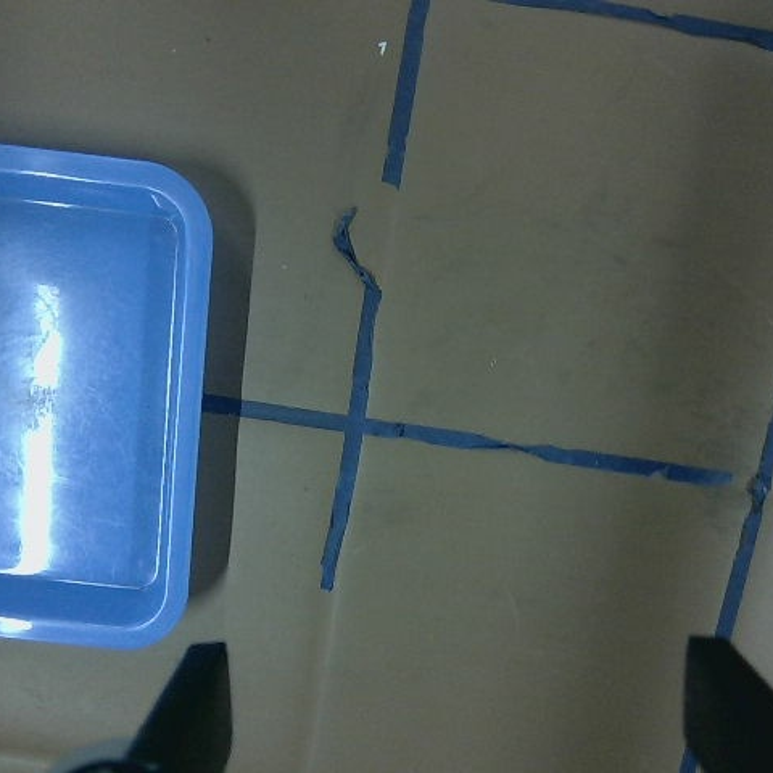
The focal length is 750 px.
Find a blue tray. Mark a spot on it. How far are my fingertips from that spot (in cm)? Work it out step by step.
Where the fingertips would meet: at (452, 656), depth ~ 16.0 cm
Blue tray: at (45, 272), depth ~ 40.9 cm
Ahead = object depth - fingertip depth = 40.9 - 16.0 = 24.9 cm
Right of the fingertips ~ -20.4 cm
Down from the fingertips ~ -12.0 cm
Distance = sqrt(ahead**2 + right**2 + down**2) = sqrt(24.9**2 + (-20.4)**2 + (-12.0)**2) = 34.4 cm
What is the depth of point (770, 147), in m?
0.399
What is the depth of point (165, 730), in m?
0.113
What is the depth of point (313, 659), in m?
0.450
